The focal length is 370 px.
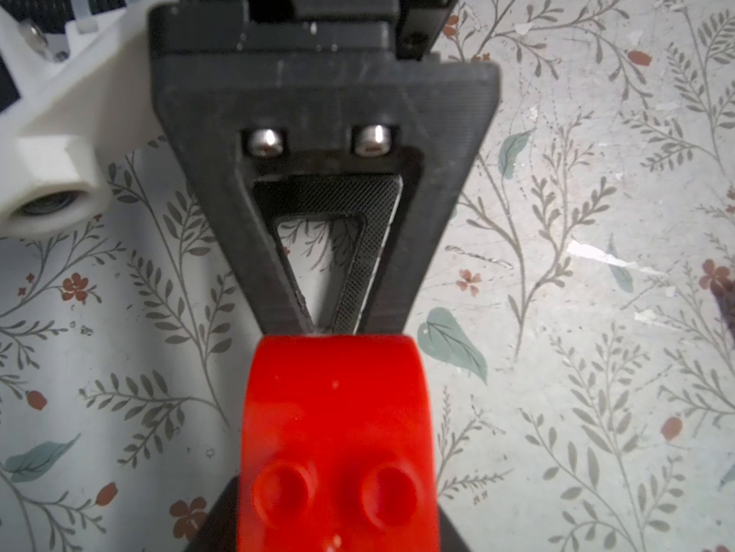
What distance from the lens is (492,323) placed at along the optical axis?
165 millimetres

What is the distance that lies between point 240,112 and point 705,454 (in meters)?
0.203

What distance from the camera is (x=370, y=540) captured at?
2.33 inches

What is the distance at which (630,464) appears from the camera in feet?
0.515

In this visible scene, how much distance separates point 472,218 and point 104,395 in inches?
7.03

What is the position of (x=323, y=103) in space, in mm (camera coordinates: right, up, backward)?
(-9, 33, -75)

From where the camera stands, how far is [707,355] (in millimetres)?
169

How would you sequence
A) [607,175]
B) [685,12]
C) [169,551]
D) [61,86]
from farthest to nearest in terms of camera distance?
1. [685,12]
2. [607,175]
3. [169,551]
4. [61,86]

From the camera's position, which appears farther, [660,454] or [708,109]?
[708,109]

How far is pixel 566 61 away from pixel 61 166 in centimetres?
21.7

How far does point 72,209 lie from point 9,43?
0.041m

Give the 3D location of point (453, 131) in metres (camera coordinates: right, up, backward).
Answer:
(0.018, 0.030, -0.086)

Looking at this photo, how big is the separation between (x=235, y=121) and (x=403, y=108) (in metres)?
0.035

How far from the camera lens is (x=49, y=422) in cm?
14.2

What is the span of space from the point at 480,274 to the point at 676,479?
0.337 ft

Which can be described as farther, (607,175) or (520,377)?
(607,175)

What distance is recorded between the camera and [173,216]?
0.541ft

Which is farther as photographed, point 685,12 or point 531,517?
point 685,12

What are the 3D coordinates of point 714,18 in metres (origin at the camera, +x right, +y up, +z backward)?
(0.166, 0.116, -0.204)

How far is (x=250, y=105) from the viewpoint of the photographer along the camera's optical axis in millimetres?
73

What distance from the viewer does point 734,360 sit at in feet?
0.554

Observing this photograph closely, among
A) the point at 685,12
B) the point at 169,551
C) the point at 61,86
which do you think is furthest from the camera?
the point at 685,12

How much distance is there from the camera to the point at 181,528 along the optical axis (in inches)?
5.44
